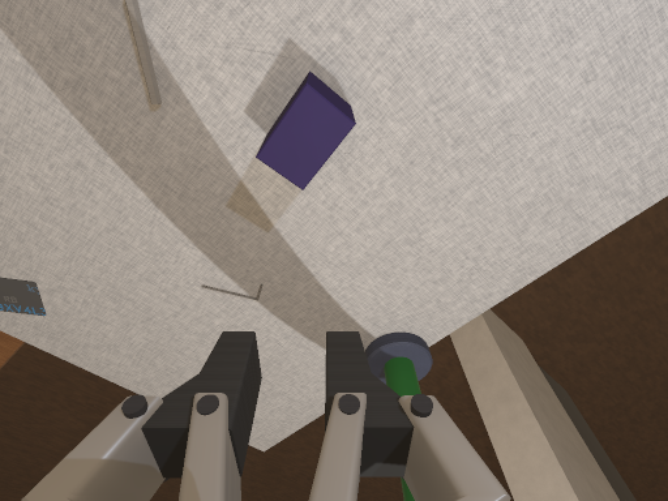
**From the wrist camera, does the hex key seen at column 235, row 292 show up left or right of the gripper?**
Left.

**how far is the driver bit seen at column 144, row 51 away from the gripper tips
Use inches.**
12 in.

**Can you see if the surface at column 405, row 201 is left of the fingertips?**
No.

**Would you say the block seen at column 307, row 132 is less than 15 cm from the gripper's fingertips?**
No.

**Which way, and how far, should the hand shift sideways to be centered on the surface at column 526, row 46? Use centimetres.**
Right: 17 cm.

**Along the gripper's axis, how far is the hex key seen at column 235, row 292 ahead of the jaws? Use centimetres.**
27 cm.

